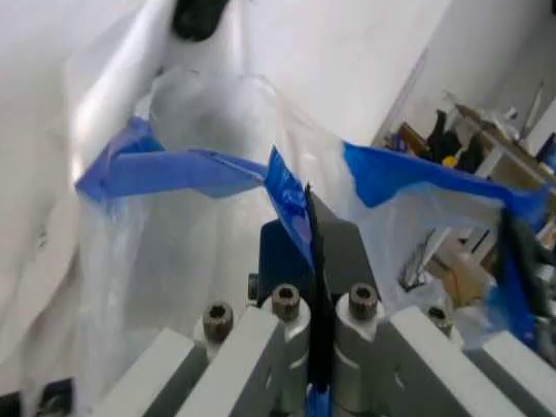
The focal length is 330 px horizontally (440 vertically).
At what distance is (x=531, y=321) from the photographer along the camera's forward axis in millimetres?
209

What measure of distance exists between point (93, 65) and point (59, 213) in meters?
0.169

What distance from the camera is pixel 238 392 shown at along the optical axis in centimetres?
6.2

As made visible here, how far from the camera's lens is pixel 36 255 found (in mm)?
381

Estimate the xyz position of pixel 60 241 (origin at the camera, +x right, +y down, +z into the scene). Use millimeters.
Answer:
(-232, 26, 351)

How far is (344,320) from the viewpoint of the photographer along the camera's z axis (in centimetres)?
8.5

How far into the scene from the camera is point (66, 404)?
52.7cm

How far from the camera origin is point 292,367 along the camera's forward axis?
0.286 ft

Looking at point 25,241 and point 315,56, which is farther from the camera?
point 315,56

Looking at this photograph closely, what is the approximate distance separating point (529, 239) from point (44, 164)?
430 millimetres

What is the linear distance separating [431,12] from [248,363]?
28.05 inches

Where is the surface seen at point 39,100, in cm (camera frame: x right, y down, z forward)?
(-23.2, -7.9, 32.1)

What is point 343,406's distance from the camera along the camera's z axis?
0.299 feet

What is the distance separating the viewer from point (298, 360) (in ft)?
0.289

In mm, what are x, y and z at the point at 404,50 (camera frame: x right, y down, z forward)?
(245, -228, 649)

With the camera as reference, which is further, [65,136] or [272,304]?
[65,136]

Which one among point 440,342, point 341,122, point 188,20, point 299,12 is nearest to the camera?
point 440,342

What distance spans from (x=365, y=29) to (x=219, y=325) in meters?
0.548

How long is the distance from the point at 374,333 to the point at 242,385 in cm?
3.7

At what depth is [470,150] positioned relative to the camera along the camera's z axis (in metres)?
2.232

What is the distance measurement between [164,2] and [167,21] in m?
0.013

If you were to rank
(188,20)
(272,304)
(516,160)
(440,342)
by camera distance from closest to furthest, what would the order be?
(440,342) < (272,304) < (188,20) < (516,160)

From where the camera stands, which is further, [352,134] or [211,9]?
[352,134]
